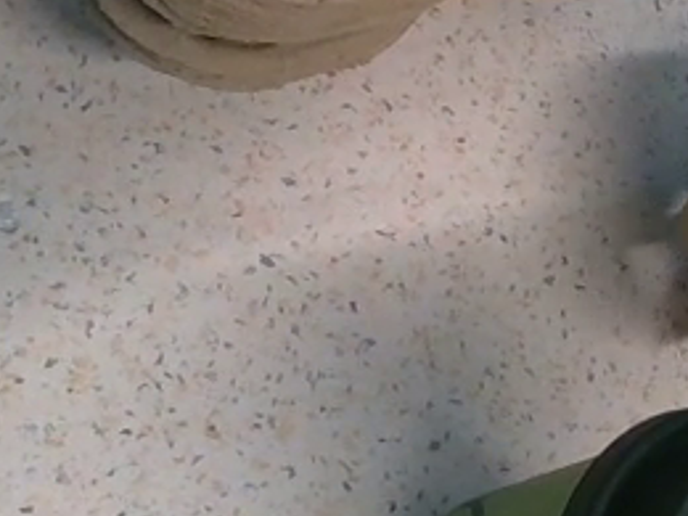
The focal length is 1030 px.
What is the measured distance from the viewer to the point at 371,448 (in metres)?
0.300

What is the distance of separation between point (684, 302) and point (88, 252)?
8.03 inches

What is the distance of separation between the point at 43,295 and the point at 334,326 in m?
0.082

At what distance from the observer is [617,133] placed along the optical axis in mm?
367

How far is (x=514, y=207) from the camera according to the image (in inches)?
13.45

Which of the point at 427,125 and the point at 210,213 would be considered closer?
the point at 210,213

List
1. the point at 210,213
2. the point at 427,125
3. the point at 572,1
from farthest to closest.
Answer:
the point at 572,1 → the point at 427,125 → the point at 210,213

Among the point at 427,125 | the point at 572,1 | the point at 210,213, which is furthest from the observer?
the point at 572,1

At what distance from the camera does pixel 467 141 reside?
13.44 inches

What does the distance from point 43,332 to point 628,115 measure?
21.9 centimetres

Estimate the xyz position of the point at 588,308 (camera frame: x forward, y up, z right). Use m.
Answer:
(0.342, -0.017, 0.082)

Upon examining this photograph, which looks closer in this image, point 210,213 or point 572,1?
point 210,213

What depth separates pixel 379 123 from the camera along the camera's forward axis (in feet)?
1.085

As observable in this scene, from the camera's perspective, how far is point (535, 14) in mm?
367

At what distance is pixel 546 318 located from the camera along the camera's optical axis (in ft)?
1.098

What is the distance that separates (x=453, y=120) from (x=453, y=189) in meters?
0.024

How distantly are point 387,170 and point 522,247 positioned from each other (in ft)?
0.172

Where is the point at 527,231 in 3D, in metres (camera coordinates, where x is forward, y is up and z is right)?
(0.341, 0.009, 0.062)

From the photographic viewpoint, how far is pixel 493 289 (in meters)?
0.330

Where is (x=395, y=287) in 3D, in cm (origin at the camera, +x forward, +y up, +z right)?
(31.7, -0.9, 1.6)

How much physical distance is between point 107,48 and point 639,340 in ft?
0.641

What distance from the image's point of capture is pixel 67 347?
27.6 cm
